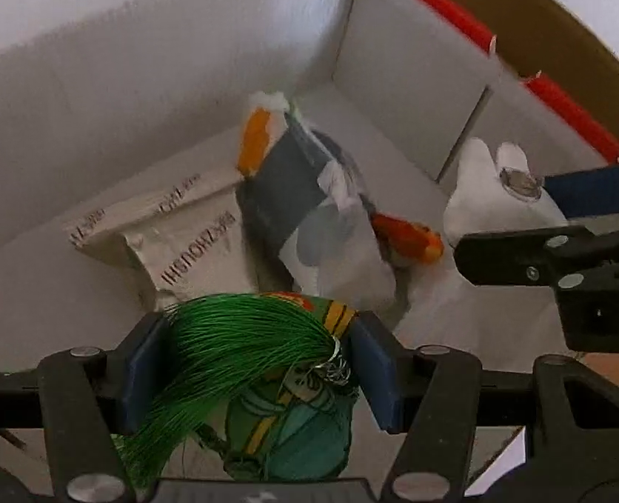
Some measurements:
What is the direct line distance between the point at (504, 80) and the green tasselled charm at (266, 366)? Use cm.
approx 19.6 centimeters
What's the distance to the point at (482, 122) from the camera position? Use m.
The point at (482, 122) sits about 0.278 meters away.
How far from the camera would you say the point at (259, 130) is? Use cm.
27.4 centimeters or so.
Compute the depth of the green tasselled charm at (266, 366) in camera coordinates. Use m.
I'd estimate 0.128 meters.
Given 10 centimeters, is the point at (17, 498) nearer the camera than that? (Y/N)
Y
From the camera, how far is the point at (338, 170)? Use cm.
Estimated at 22.9 centimeters.
